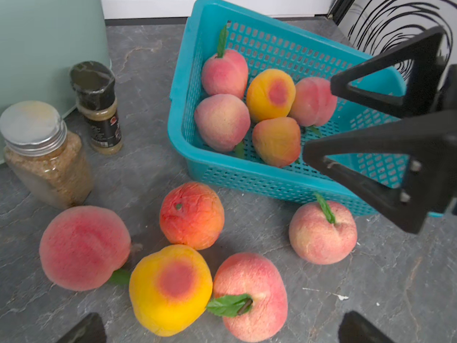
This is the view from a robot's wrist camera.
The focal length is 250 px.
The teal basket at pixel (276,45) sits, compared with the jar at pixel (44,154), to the right in the photo.
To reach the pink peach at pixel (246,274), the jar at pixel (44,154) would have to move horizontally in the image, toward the right.
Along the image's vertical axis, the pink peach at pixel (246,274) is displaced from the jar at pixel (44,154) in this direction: down.
